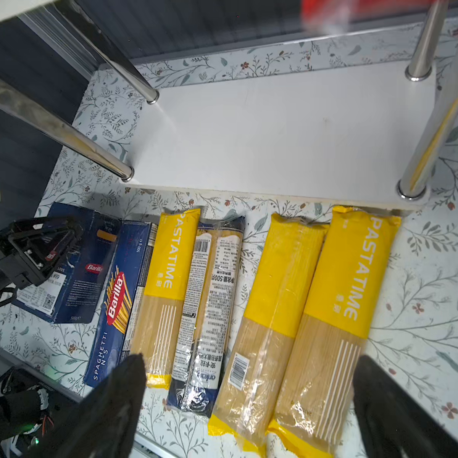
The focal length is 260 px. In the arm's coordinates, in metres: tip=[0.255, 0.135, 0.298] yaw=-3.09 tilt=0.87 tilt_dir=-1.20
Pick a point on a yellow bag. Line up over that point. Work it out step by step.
Yellow bag: pixel (313, 399)
Spot straight below the gripper: (318, 335)
Offset right in the image: about -0.013 m
Offset up in the image: about -0.068 m
Image right, in the arm's axes = (cos(yaw), sin(yaw)) = (cos(-3.09), sin(-3.09)) = (-0.999, -0.052)
Image up, in the arm's axes = (-sin(yaw), cos(yaw)) = (0.052, -0.999)
Move = offset right * image right + offset up * image up = -0.013 * (-0.999, -0.052) + (-0.068) * (0.052, -0.999) = (0.009, 0.069) m
Goal = tip + move = (0.255, 0.135) + (0.009, 0.069) = (0.264, 0.204) m
Distance to move = sqrt(0.009^2 + 0.069^2) = 0.070 m
Lined up to begin with (within 0.02 m)? 0.070 >= 0.02, so no
